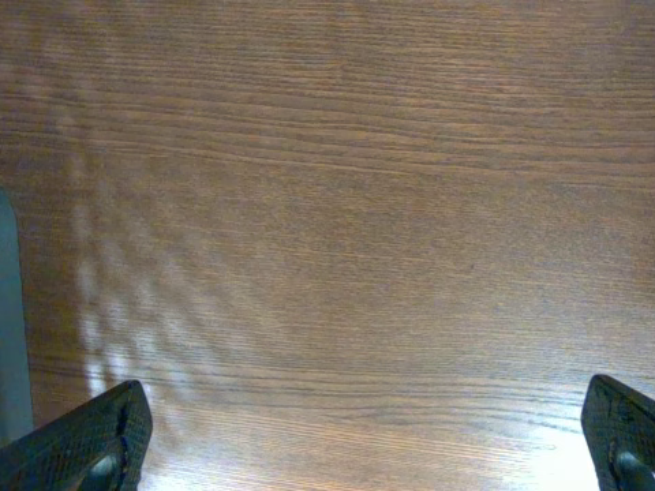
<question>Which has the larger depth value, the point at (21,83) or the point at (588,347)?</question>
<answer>The point at (21,83)</answer>
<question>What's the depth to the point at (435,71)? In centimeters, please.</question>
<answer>25.4 cm</answer>
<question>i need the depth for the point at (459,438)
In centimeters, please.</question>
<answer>29.4 cm</answer>
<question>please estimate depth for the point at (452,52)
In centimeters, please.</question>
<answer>25.1 cm</answer>
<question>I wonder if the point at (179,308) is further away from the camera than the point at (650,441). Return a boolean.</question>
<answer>True</answer>
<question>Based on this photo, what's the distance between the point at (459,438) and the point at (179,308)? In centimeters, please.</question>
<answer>21.2 cm</answer>
